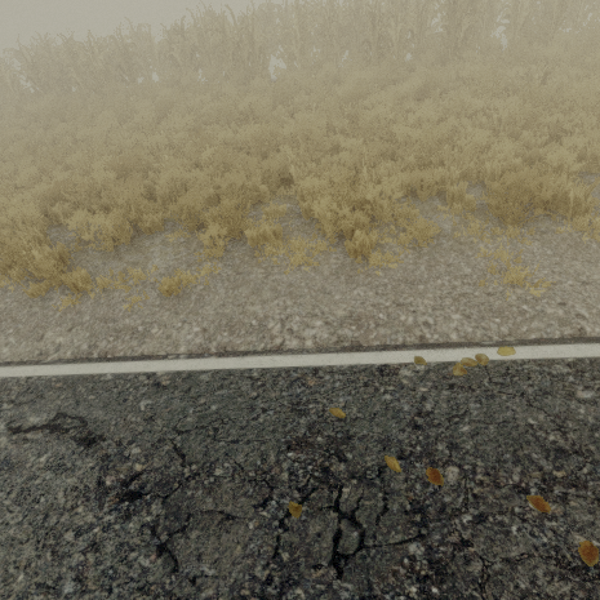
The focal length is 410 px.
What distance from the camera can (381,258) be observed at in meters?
5.56

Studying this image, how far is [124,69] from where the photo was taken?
13.9 m

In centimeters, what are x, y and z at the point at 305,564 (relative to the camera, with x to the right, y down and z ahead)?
(3, 184, 283)

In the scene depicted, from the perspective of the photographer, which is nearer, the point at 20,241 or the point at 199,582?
the point at 199,582

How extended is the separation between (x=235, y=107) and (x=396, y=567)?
989cm

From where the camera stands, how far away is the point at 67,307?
18.8 feet

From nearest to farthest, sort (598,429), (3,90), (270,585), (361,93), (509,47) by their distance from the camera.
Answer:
(270,585) → (598,429) → (361,93) → (509,47) → (3,90)

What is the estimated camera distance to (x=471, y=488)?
3096 mm

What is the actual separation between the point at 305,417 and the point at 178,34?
46.5 ft

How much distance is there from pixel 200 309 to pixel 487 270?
11.7ft

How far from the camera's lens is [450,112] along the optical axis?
8.21 m

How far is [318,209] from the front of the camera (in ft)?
18.6

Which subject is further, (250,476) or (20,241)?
(20,241)

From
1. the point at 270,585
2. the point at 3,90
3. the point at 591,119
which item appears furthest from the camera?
the point at 3,90

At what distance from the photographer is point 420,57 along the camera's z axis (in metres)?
10.8

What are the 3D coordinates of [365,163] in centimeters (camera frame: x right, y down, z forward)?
(110, -232, 717)

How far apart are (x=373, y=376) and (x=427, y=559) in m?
1.59

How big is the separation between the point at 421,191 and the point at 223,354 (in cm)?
391

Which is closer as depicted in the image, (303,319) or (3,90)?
(303,319)

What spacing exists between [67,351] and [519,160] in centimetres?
690

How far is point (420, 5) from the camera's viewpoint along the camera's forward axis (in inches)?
452

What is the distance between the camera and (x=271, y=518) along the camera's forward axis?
10.1 feet

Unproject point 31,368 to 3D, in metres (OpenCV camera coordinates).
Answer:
(-3.19, 0.82, 4.70)
